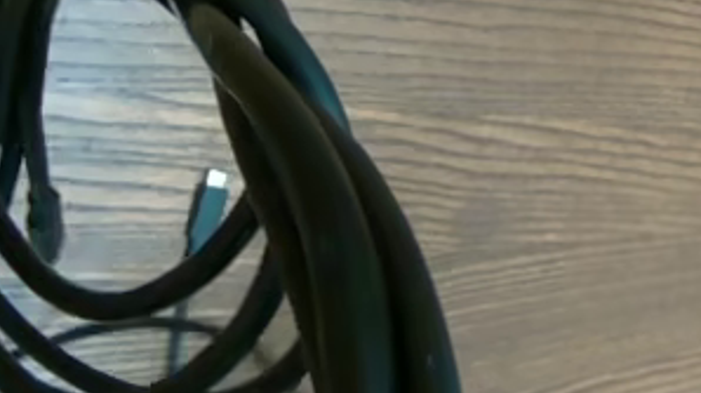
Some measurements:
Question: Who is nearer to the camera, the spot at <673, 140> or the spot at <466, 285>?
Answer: The spot at <466, 285> is nearer the lens.

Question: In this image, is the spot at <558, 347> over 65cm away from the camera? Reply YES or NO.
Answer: NO

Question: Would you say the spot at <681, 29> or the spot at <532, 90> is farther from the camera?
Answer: the spot at <681, 29>

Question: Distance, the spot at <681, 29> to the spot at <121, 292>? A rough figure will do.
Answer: 39cm

